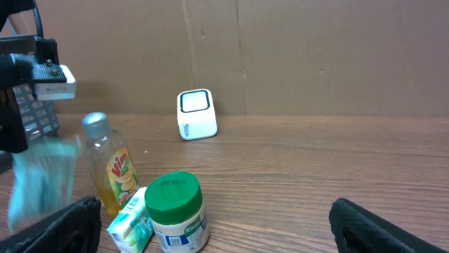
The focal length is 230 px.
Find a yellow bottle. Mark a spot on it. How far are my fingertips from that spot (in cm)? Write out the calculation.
Where the fingertips would meet: at (221, 209), depth ≈ 9.5 cm
Yellow bottle: at (108, 158), depth ≈ 30.4 cm
Ahead = object depth − fingertip depth = 30.4 − 9.5 = 20.9 cm
Right of the fingertips ≈ -15.3 cm
Down from the fingertips ≈ 0.9 cm
Distance = √(ahead² + right² + down²) = √(20.9² + (-15.3)² + 0.9²) = 25.9 cm
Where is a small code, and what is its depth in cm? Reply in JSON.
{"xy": [161, 238], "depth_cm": 26.7}
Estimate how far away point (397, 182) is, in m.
0.35
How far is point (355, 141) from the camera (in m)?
0.46
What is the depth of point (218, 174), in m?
0.42
